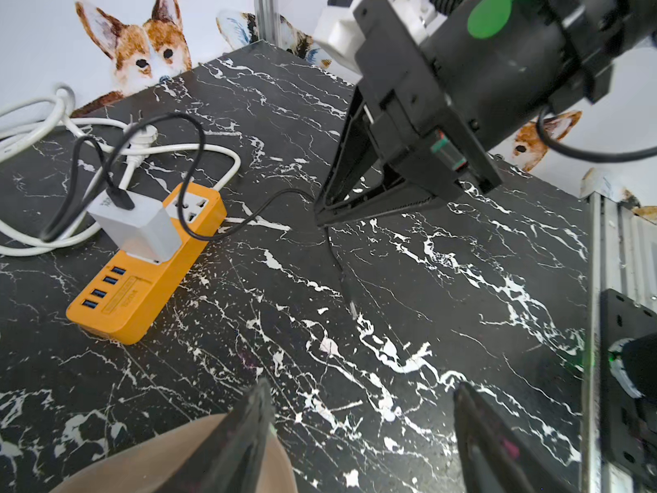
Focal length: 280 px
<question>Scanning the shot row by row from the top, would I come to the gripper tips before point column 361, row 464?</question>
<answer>Yes</answer>
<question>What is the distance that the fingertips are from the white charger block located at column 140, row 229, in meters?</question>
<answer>0.223 m</answer>
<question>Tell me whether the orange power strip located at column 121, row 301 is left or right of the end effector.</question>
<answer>Left</answer>
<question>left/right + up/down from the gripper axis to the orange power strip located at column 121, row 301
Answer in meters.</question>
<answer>Left by 0.203 m; down by 0.059 m</answer>
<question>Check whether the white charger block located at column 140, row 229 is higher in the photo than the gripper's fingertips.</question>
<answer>Yes</answer>
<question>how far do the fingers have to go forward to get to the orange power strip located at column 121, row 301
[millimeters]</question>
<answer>123 mm</answer>
